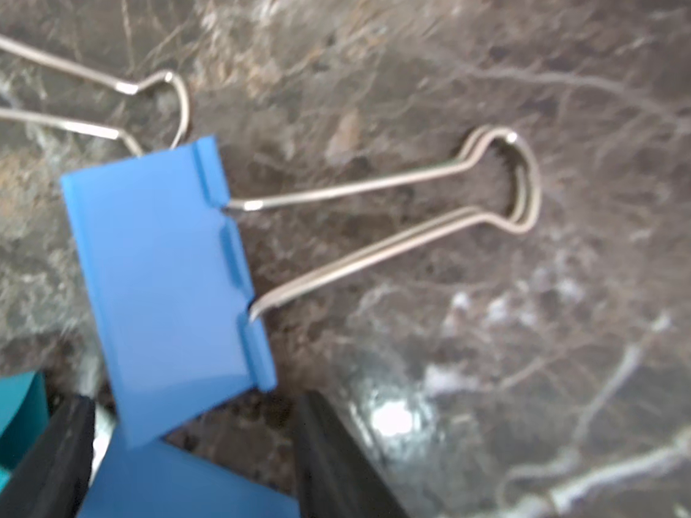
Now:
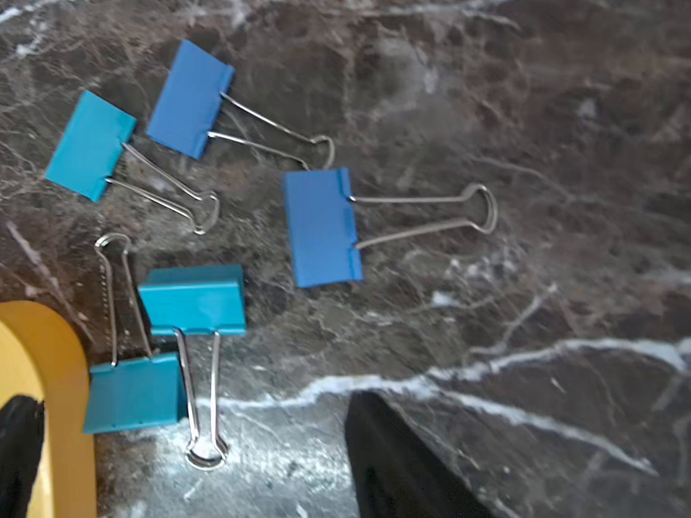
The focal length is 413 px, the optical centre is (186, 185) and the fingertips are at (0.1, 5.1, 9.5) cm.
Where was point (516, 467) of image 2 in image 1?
out of view
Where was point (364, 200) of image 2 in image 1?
[264, 204]
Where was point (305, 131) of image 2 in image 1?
[128, 69]
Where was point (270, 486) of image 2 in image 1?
out of view
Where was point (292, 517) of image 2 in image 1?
out of view
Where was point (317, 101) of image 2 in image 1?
out of view
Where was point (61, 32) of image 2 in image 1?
out of view
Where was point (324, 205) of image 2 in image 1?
[171, 231]
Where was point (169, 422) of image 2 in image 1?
out of view
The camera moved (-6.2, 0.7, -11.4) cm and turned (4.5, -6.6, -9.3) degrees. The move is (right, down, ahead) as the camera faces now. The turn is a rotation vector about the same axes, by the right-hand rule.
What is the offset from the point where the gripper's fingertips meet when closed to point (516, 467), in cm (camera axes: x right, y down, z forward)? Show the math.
Same point in image 1: out of view, so can't triangulate
Estimated depth ≈ 18.6 cm
Right of the camera ≈ 14.9 cm
Down from the camera ≈ 11.9 cm
Offset = (right, down, depth) − fingertips = (14.9, 11.9, 18.6) − (0.1, 5.1, 9.5) = (14.8, 6.8, 9.1) cm
Is that point where the fingertips would close? no
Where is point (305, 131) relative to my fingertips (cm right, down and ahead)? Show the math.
Same point in image 1: (128, 69)
Lens distortion: small
Corrected for the turn = (128, 69) rotated by (-4.5, 6.6, 9.3) degrees = (193, 100)
Shift in x = 193 − 305 = -112 px
Pixels from centre = 193 − 186 = 7 px
Depth = (focal length × move right − pixels from centre × move ahead) / shift = (413 × (-6.2) − 7 × (-11.4)) / (-112) = (-2560.6 − (-79.8)) / (-112) = -2480.8 / (-112) = 22.2 cm
Right of the camera ≈ 6.4 cm
Down from the camera ≈ -2.7 cm
Offset = (right, down, depth) − fingertips = (6.4, -2.7, 22.2) − (0.1, 5.1, 9.5) = (6.3, -7.8, 12.7) cm
Is that point where the fingertips would close? no
